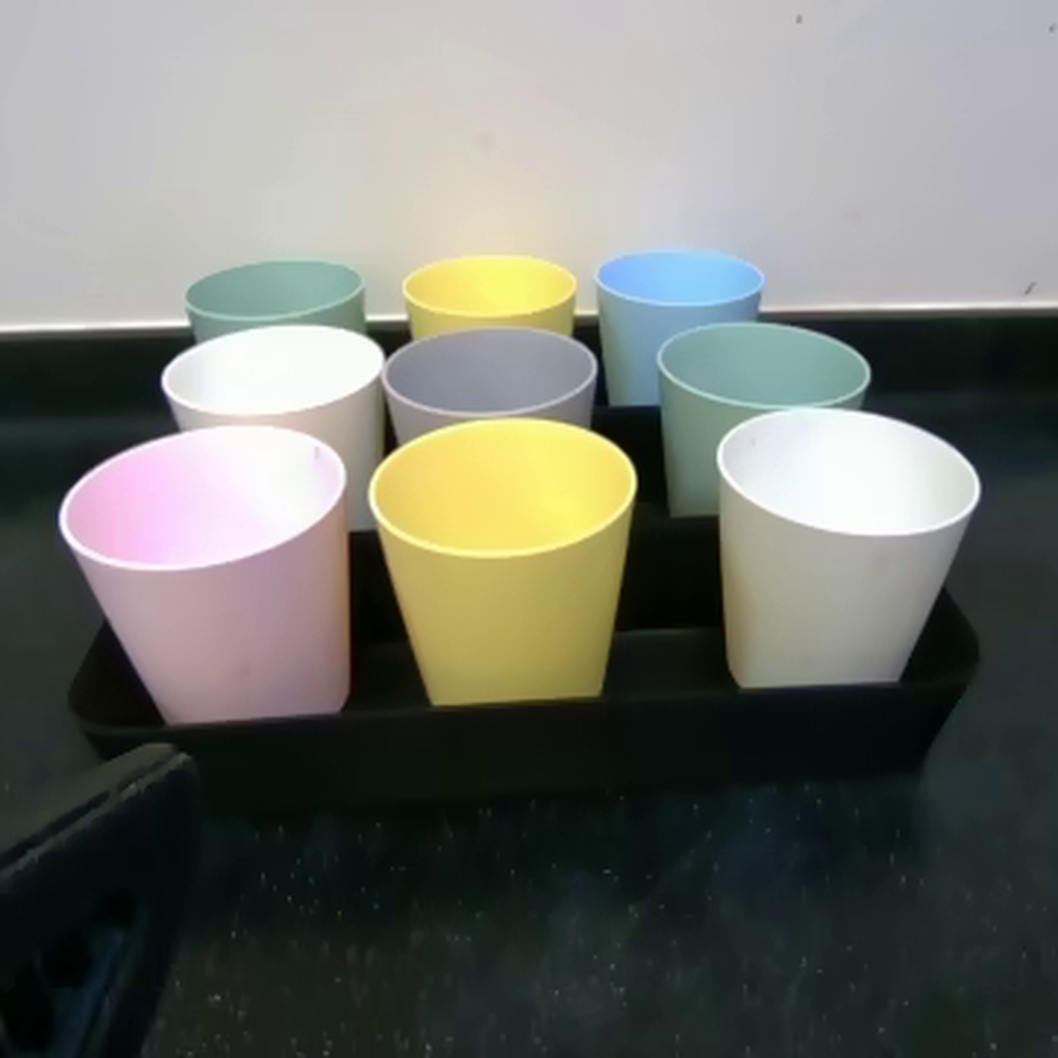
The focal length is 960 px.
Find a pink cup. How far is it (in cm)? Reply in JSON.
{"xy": [204, 515], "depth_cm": 29.0}
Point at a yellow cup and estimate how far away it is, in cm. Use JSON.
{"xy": [504, 489], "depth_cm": 29.5}
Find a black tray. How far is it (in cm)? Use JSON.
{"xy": [674, 730], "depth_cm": 27.1}
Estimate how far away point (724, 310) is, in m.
0.39
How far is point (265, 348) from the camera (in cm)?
35.3
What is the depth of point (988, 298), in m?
0.50
